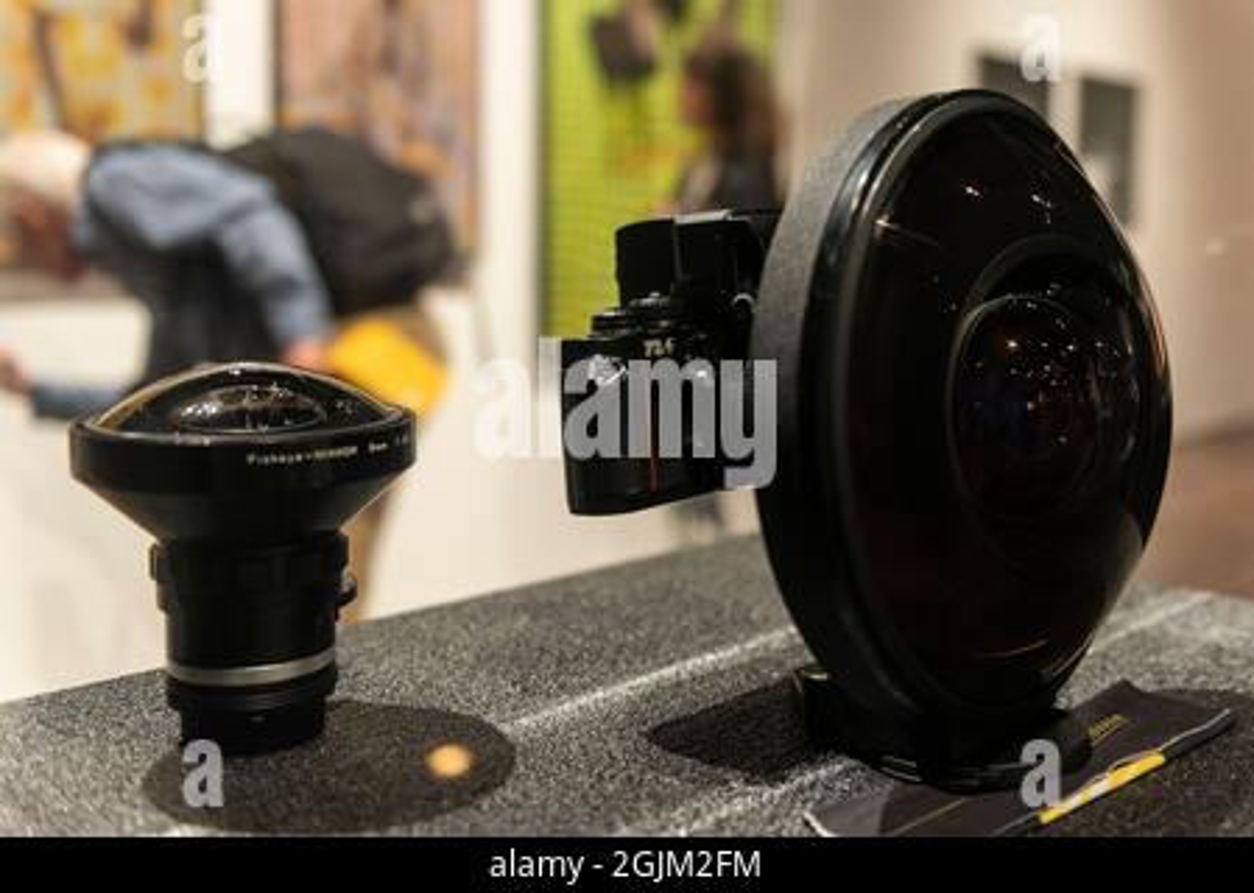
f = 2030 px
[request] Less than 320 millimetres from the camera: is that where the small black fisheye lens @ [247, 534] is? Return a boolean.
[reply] false
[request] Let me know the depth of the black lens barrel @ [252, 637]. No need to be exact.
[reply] 728 millimetres
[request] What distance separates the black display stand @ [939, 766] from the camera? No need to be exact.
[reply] 737 millimetres
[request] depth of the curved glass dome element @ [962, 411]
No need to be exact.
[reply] 707 millimetres
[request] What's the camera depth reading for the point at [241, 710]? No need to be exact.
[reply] 741 millimetres
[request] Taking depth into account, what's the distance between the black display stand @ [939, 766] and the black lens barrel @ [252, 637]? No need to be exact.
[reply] 253 millimetres
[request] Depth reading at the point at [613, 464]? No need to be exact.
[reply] 734 millimetres
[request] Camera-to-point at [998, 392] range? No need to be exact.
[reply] 710 millimetres
